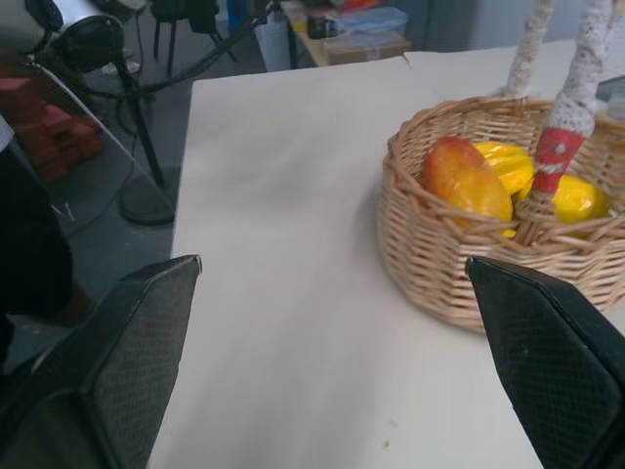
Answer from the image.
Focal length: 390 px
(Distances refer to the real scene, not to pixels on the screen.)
point (549,115) distance from point (455,146): 4.5 in
d(point (604,430), point (504,99)): 14.3 in
point (557,283) vs point (455,146) nearer camera: Point (557,283)
nearer the camera, point (504,99) or point (409,237): Point (409,237)
point (123,422) vs point (549,115) nearer camera: Point (123,422)
Euclidean distance point (123,422) to point (557,283): 3.2 in
point (604,430) depth estimate: 2.3 in
